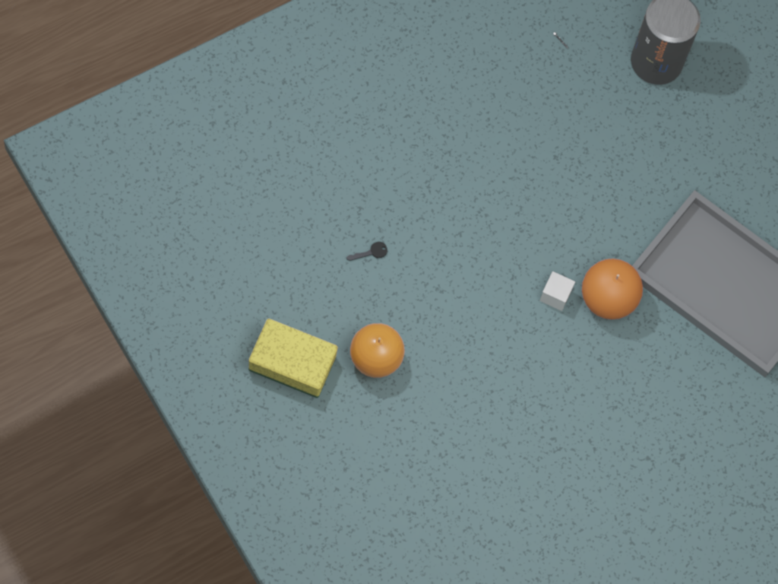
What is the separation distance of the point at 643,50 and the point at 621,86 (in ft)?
0.23

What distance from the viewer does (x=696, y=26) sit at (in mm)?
2949

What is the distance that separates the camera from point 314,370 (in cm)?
284.5

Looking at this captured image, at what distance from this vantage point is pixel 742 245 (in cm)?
297.8

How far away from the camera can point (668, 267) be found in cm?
296.0

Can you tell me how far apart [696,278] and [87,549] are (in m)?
1.14

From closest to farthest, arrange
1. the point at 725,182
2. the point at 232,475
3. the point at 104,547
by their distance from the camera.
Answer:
the point at 232,475
the point at 725,182
the point at 104,547

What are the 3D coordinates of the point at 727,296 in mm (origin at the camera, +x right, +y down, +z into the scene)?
(405, 6, 2952)

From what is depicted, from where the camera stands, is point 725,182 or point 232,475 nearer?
point 232,475

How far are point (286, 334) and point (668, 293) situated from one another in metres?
0.46

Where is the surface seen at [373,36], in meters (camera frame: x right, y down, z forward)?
(-0.019, -0.315, 3.049)

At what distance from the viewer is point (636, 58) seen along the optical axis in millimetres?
3029

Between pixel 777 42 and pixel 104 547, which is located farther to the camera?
pixel 104 547

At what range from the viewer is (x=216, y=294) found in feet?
9.54

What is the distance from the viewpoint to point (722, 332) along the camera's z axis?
2918 mm

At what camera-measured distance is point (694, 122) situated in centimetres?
303.8

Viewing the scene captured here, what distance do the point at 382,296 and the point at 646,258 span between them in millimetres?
319
